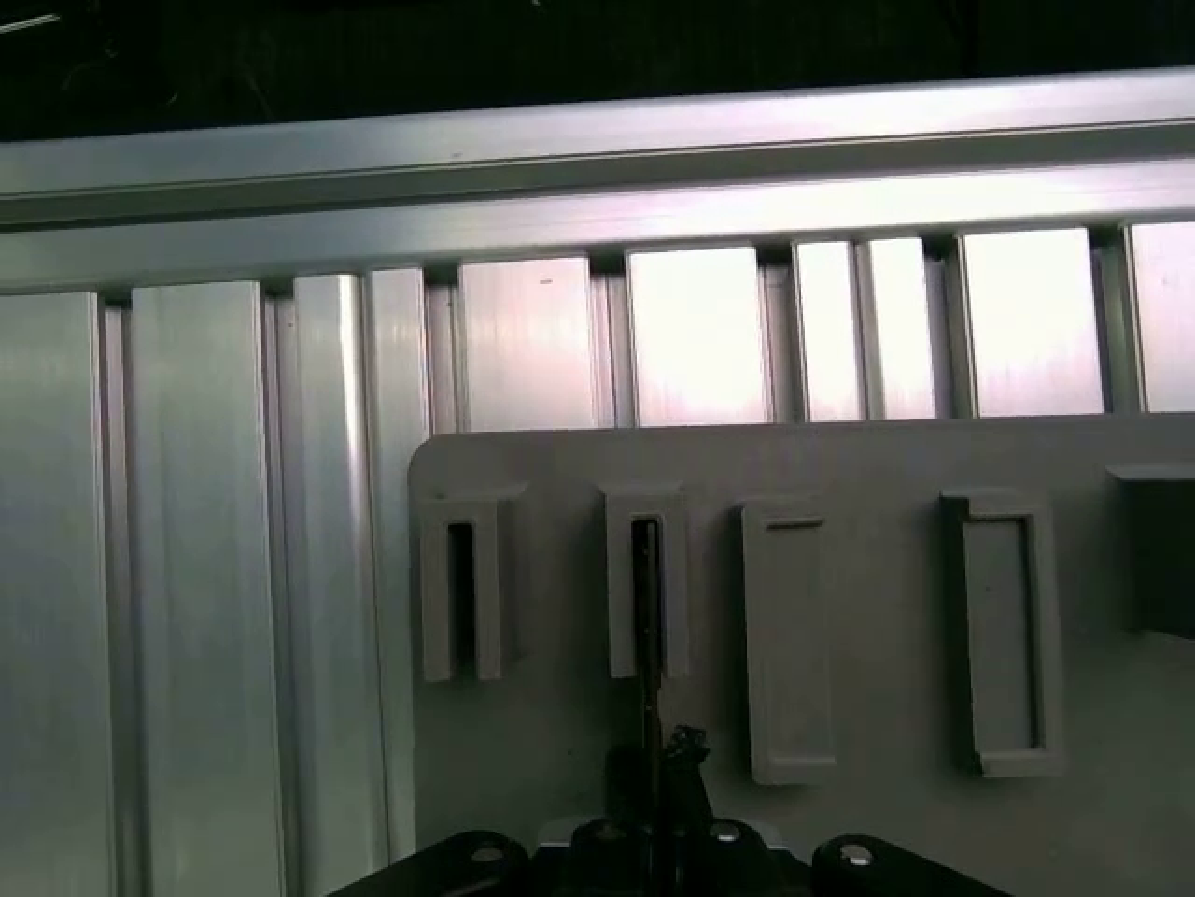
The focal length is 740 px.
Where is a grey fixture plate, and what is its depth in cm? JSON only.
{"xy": [902, 686], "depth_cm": 16.3}
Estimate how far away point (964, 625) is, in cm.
15.7
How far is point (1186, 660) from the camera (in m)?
0.164
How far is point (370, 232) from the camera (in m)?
0.174
